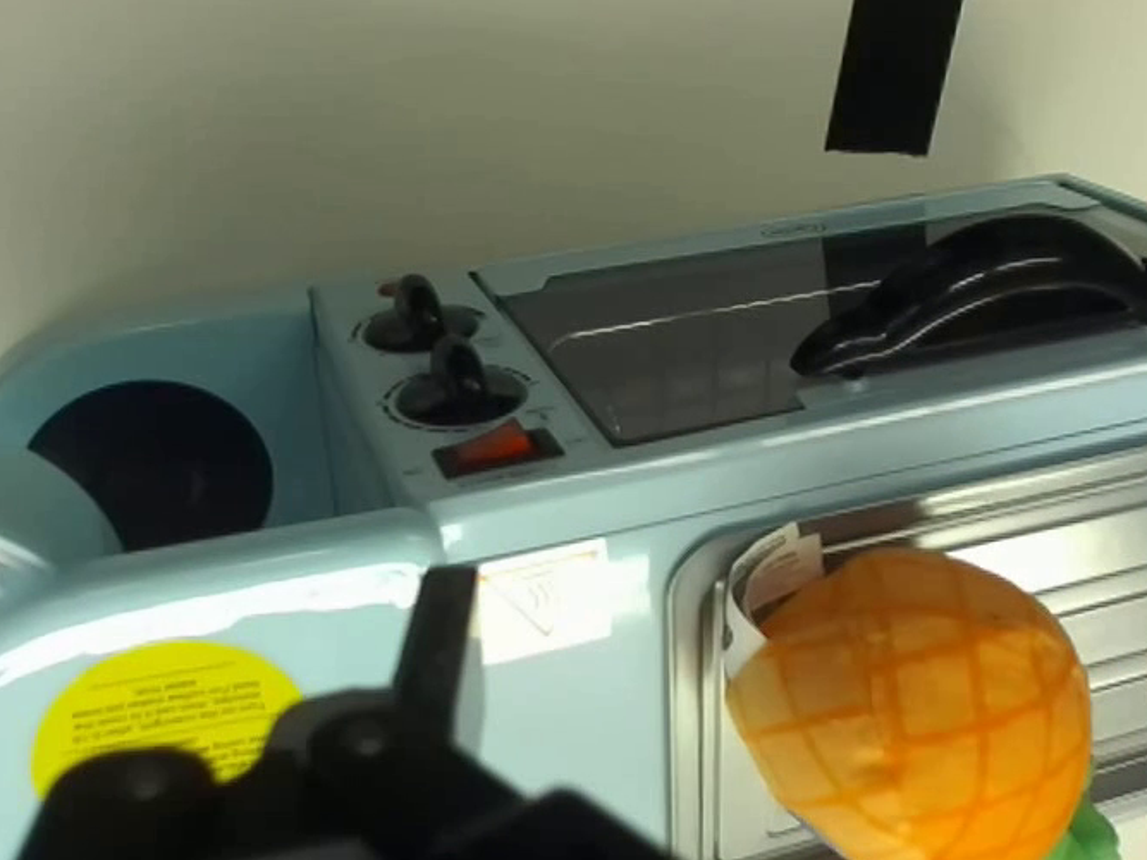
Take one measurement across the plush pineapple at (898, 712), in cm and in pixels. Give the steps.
Physical span ≈ 9.4 cm
Opposite edges: (723, 689), (1093, 739)
Span in the image = √((1093 - 723)² + (739 - 689)²) = 373 px
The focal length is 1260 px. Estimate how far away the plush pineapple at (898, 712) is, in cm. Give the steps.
Distance = focal length × physical span / span in the image = 1260 × 9.4 / 373 = 31.8 cm
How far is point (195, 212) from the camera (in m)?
0.46
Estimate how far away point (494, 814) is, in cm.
9.8
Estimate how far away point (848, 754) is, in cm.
30.7
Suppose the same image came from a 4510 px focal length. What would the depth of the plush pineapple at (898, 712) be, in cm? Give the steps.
Distance = focal length × physical span / span in the image = 4510 × 9.4 / 373 = 113.7 cm
